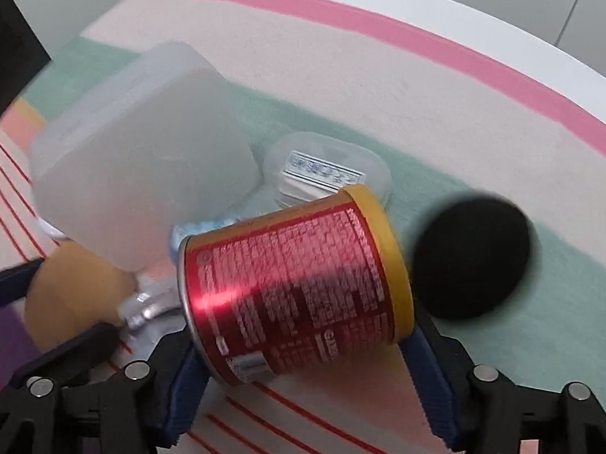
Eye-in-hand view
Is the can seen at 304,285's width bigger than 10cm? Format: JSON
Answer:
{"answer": false}
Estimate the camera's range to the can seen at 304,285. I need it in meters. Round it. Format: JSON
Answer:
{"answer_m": 0.09}
